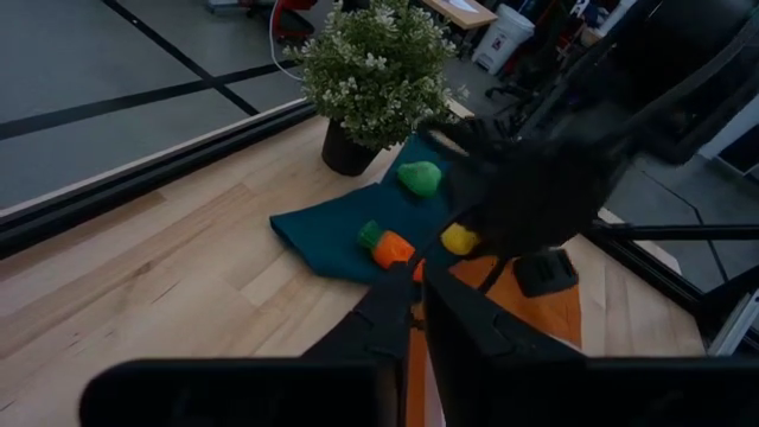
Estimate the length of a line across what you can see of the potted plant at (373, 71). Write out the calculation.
True size ≈ 15.3 cm
Edge pixels: (317, 109), (440, 27)
Size in pixels = √((440 - 317)² + (109 - 27)²) = 148 px
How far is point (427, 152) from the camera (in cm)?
65.0
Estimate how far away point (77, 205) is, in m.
0.313
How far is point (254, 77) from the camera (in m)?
2.347
